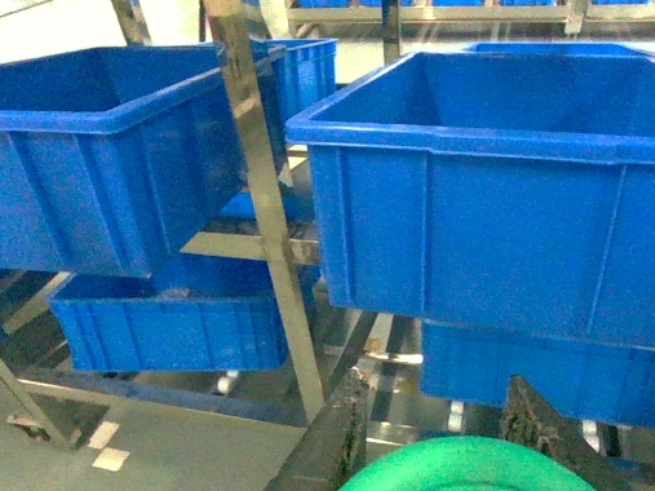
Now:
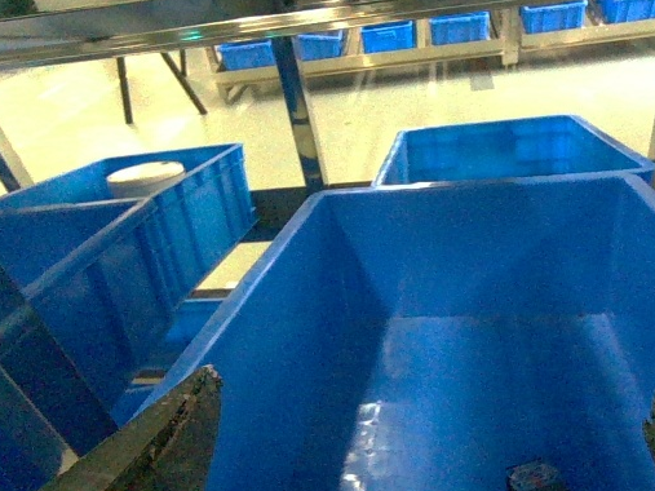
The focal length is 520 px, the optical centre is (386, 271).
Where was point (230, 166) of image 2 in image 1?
[326, 54]
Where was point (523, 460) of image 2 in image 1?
hidden
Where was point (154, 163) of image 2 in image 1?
hidden
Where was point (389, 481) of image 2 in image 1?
hidden
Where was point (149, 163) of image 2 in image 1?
hidden
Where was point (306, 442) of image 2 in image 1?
hidden
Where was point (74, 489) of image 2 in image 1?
on the gripper
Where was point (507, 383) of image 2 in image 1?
hidden
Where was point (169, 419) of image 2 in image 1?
on the gripper
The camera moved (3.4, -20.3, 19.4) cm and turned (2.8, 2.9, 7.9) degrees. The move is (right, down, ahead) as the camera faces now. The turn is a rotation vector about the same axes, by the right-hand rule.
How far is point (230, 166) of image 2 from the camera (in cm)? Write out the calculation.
In image 1: (326, 54)
Lens distortion: small
With the camera's turn undone = (326, 54) rotated by (-2.8, -2.9, -7.9) degrees = (273, 93)
Parallax in y = 93 - 166 = -73 px
Pixels from centre = 93 - 271 = -178 px
Depth = (focal length * move down - pixels from centre * move ahead) / parallax = (520 * (-20.3) - (-178) * 19.4) / (-73) = (-10556 - (-3453.2)) / (-73) = -7102.8 / (-73) = 97.3 cm
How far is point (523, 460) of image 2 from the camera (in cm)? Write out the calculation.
In image 1: hidden, so can't triangulate
Depth: about 43.9 cm
